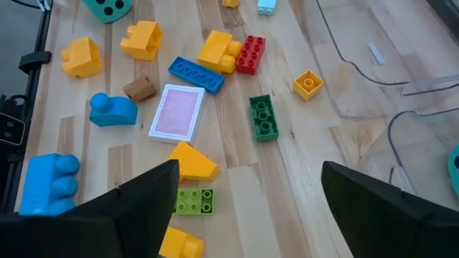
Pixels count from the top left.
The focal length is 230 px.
After turning the printed photo 360 degrees, which side of the long blue brick at 187,70 is the yellow block at 82,65 on, left or right?
=> left
Which side of the frame, left or right, would you cut away to lose the yellow block at 82,65 while keeping the green brick at 263,118?
=> left
To make the long blue brick at 187,70 bump the green brick at 263,118 by a sideways shove, should the shove go leftward or rightward, as the camera sees it?
=> rightward
